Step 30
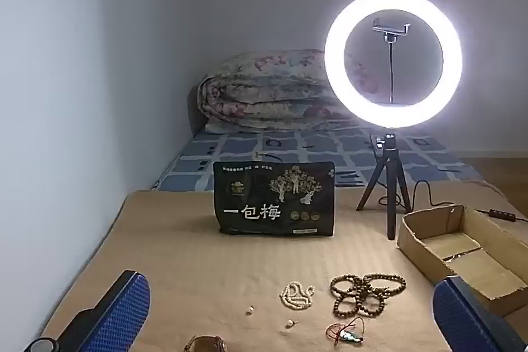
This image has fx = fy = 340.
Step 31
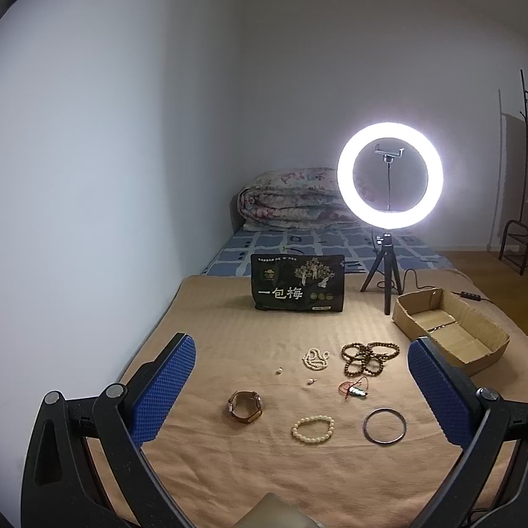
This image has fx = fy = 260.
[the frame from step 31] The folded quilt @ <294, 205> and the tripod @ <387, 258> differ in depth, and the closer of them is the tripod.
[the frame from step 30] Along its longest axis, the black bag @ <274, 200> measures 23.5 centimeters.
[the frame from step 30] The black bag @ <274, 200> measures 14.5 centimeters across.
